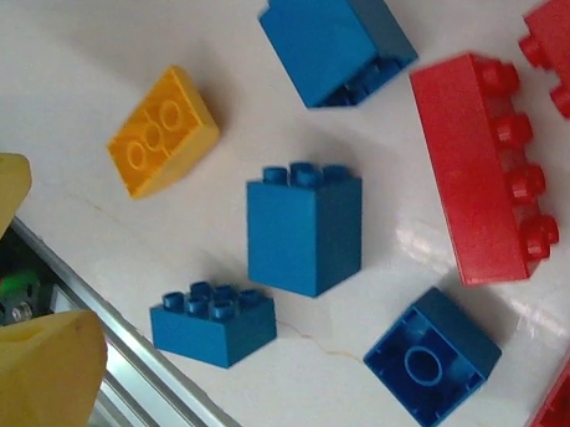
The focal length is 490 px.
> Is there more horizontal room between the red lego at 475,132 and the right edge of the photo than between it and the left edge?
no
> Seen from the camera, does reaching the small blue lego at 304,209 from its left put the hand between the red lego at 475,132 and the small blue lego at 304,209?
no
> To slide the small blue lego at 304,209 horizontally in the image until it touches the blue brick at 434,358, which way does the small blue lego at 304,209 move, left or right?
right
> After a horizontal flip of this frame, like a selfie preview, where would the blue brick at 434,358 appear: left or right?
left
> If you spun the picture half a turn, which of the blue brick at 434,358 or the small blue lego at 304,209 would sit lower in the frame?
the small blue lego
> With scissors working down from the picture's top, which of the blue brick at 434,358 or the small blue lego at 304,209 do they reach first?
the small blue lego
